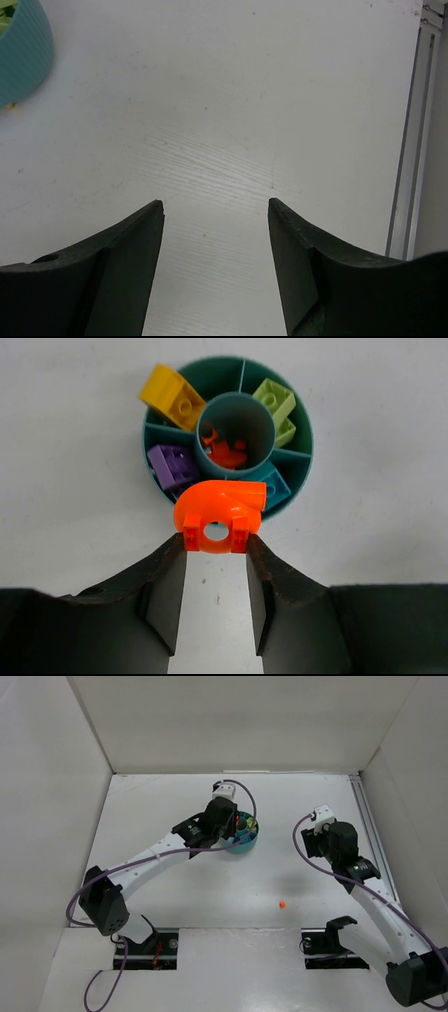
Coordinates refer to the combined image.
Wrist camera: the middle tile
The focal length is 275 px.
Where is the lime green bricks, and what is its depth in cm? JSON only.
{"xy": [274, 404], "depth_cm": 24.2}
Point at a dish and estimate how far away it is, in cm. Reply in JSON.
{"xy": [218, 379], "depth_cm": 26.1}
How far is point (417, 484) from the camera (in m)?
0.367
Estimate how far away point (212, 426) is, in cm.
25.6
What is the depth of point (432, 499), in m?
0.370
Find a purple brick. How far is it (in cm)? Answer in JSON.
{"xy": [174, 467], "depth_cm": 22.8}
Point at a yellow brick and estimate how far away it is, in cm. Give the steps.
Location: (173, 397)
Endpoints: (162, 416), (186, 380)
Apparent size = sqrt((186 - 162)^2 + (416 - 380)^2) = 43 px
True size ≈ 3.4 cm
Depth = focal length * true size / apparent size = 275 * 3.4 / 43 = 21.7 cm
